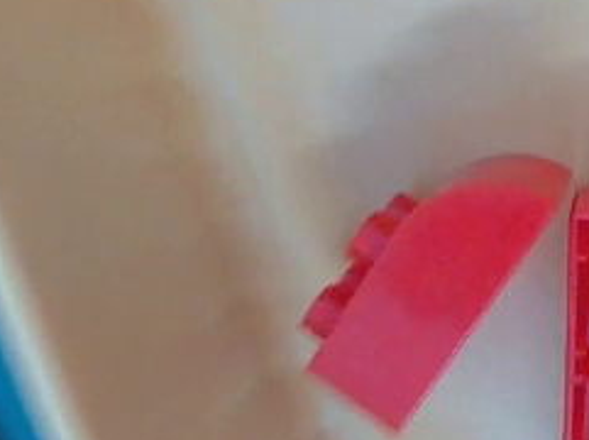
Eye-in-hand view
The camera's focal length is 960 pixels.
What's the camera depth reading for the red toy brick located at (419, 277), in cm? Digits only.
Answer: 15.1
